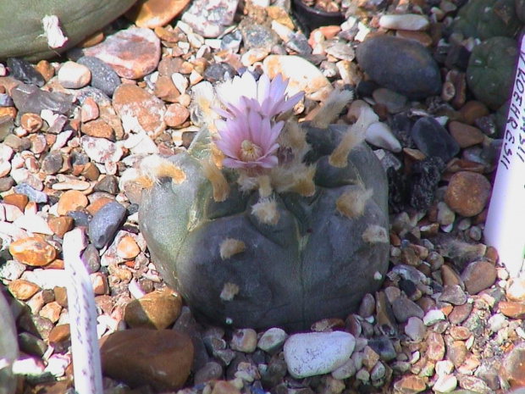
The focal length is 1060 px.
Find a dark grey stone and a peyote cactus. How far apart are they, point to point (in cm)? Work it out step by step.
Dark grey stone: pixel (400, 66), depth ≈ 39.0 cm
Peyote cactus: pixel (268, 210), depth ≈ 27.4 cm
Offset across the image ≈ 7.1 cm
Depth offset = 39.0 − 27.4 = 11.6 cm
Straight-line distance = √(offset across the image² + depth offset²) = √(7.1² + 11.6²) = 13.6 cm
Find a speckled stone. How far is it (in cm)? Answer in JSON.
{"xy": [128, 52], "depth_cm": 40.4}
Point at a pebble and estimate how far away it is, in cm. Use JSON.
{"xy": [147, 357], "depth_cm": 29.0}
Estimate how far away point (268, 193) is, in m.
0.280
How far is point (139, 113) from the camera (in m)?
0.387
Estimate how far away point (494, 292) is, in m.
0.332
